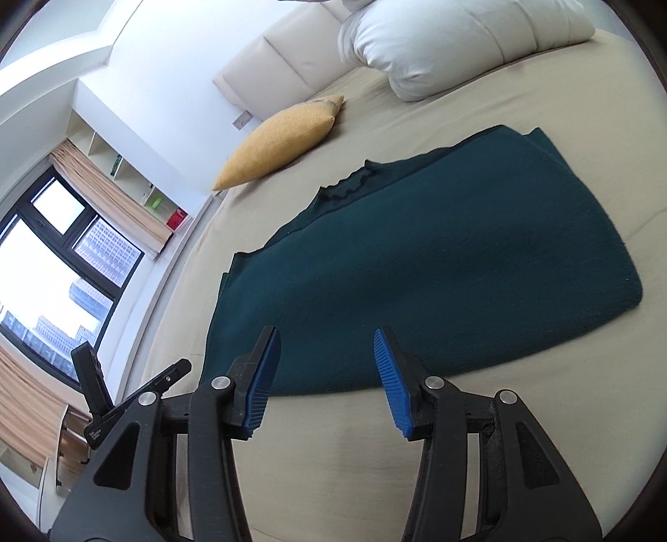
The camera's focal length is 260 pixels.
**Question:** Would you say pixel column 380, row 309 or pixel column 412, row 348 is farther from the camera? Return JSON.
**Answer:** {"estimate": "pixel column 380, row 309"}

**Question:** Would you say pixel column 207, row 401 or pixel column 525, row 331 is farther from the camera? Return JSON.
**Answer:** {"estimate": "pixel column 525, row 331"}

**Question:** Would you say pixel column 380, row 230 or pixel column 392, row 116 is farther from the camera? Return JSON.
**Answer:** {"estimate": "pixel column 392, row 116"}

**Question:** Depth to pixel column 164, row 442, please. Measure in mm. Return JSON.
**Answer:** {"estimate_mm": 52}

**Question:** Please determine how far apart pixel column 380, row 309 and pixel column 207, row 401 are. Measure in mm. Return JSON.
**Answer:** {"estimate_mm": 172}

